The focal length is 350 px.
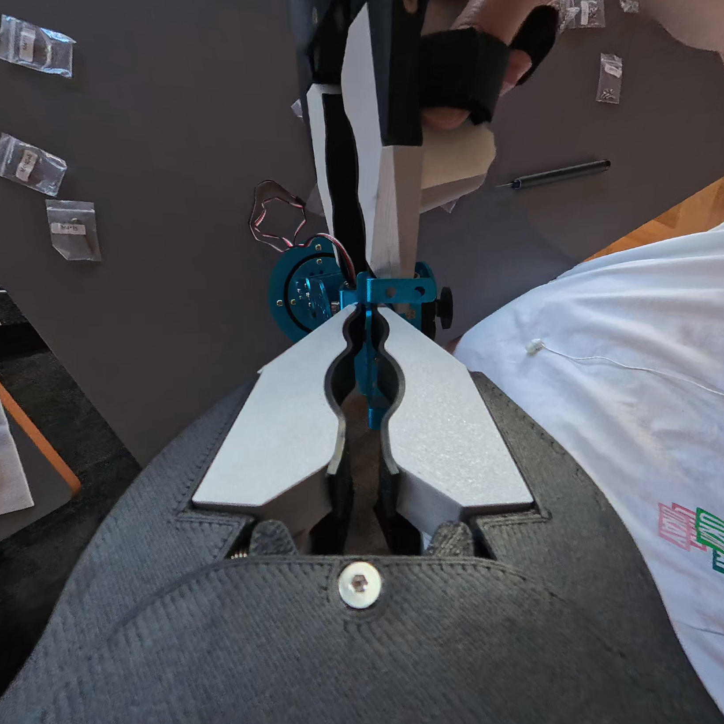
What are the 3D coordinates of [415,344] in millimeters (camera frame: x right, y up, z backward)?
(16, 6, -107)

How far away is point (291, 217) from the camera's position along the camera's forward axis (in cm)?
42.4

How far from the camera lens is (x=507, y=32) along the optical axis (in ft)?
0.368

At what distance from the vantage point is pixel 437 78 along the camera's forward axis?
11.4 cm

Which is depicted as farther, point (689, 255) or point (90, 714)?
point (689, 255)

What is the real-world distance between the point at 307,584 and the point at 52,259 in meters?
0.482

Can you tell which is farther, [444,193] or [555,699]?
[444,193]

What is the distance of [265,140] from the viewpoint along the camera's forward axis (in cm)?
40.2

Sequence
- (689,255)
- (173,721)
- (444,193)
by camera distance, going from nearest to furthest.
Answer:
1. (173,721)
2. (444,193)
3. (689,255)

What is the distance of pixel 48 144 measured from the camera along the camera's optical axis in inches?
14.13

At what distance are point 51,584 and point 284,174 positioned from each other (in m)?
1.854

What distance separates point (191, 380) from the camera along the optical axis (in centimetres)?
43.5

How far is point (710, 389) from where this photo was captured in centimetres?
29.4

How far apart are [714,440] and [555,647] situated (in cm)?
34.9

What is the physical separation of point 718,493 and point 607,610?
1.070 ft

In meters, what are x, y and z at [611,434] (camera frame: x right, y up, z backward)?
(0.233, -0.065, -0.331)

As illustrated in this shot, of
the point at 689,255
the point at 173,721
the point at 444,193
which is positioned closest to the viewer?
the point at 173,721

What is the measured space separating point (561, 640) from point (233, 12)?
0.559m

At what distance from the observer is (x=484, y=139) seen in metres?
0.135

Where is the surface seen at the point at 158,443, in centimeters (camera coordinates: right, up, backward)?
(-24.5, -9.3, -44.1)

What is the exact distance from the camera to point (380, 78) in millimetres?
104

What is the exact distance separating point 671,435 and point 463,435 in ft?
1.088

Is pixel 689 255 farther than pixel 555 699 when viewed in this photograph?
Yes
